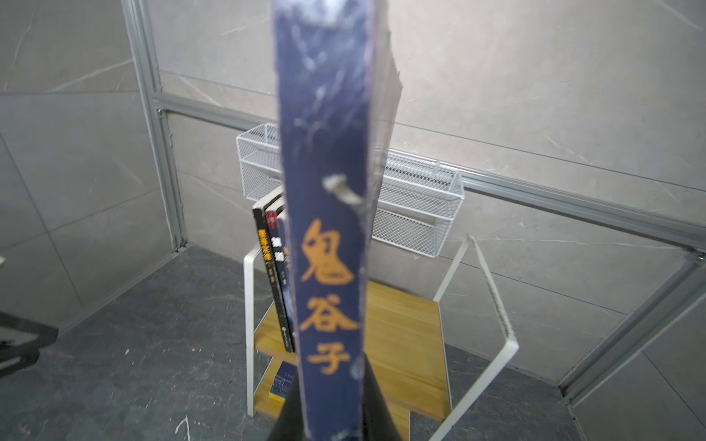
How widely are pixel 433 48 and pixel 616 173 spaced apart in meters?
0.37

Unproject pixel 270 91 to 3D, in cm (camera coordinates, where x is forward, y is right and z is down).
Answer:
(56.1, -15.0, -27.5)

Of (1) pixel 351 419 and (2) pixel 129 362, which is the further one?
(2) pixel 129 362

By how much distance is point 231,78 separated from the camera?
1.899 ft

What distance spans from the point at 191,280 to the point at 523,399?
89.1cm

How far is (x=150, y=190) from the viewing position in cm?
73.0

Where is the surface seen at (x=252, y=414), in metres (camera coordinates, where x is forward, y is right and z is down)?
(0.460, -0.156, 0.337)

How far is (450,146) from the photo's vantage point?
19.27 inches

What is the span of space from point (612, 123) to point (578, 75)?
0.10m

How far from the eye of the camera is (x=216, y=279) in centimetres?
72.3

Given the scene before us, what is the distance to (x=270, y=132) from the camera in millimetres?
568

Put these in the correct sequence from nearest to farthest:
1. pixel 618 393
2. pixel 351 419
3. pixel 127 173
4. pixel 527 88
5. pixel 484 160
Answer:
pixel 351 419
pixel 527 88
pixel 484 160
pixel 618 393
pixel 127 173

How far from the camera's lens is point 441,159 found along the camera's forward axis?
50.4 centimetres

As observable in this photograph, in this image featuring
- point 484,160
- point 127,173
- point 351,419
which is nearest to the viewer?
point 351,419

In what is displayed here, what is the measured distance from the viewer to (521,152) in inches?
17.98

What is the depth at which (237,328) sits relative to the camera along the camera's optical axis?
60.9 centimetres

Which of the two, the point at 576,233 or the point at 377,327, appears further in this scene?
the point at 576,233

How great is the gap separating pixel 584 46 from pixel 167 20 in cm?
81.1

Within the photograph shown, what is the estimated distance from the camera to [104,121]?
1.906ft

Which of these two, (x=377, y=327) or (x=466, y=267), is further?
(x=466, y=267)

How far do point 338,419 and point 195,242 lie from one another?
0.94 m

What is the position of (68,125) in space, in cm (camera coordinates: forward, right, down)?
(52.5, -56.9, -19.2)

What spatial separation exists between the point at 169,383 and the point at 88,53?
666 millimetres
